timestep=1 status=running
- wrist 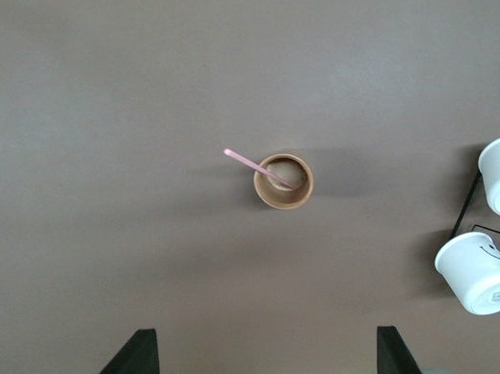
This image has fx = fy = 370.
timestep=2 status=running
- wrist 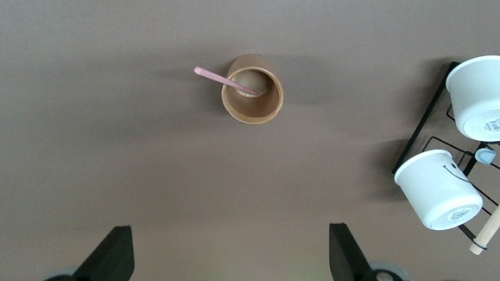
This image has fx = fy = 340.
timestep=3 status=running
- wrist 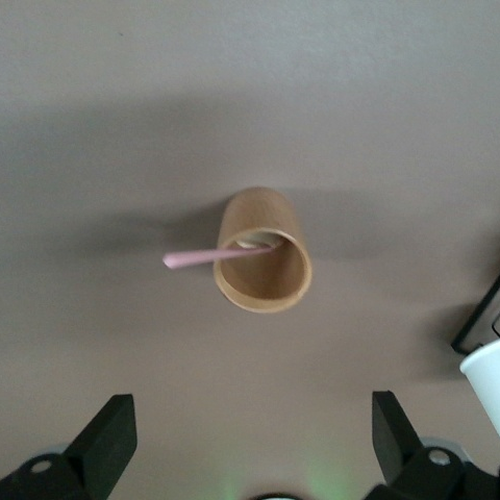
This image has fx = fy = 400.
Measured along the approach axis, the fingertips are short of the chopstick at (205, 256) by 0.13 m.
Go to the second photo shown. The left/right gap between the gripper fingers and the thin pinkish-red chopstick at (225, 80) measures 0.02 m left.
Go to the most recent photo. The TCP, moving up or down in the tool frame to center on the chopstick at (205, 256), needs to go 0.04 m up.
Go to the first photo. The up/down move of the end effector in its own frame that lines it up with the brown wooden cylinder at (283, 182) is 0.03 m up.
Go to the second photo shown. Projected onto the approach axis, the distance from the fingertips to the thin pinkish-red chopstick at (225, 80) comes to 0.26 m.
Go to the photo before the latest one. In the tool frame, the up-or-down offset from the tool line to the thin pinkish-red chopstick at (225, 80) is 0.06 m up.
